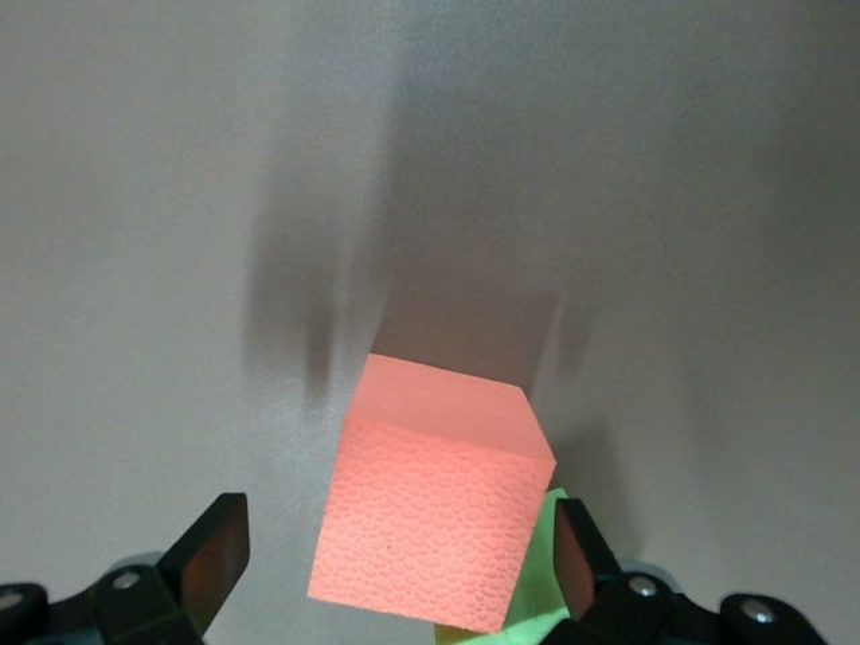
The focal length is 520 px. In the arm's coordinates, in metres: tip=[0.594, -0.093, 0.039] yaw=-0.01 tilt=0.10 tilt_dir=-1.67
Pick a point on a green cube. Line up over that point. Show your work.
Green cube: pixel (539, 577)
Where the gripper would land: (401, 525)
Offset right in the image ≈ 0.043 m
Offset up in the image ≈ -0.021 m
Image right, in the arm's axes = (cos(yaw), sin(yaw)) = (cos(-0.01), sin(-0.01)) = (1.000, -0.010)
Image up, in the arm's axes = (-sin(yaw), cos(yaw)) = (0.010, 1.000)
Move = offset right × image right + offset up × image up = 0.043 × (1.000, -0.010) + (-0.021) × (0.010, 1.000) = (0.043, -0.021) m
Target = tip + move = (0.594, -0.093) + (0.043, -0.021) = (0.637, -0.114) m
Distance to move = √(0.043² + (-0.021)²) = 0.048 m
Lined up before the move (within 0.02 m)? 0.048 ≥ 0.02, so no
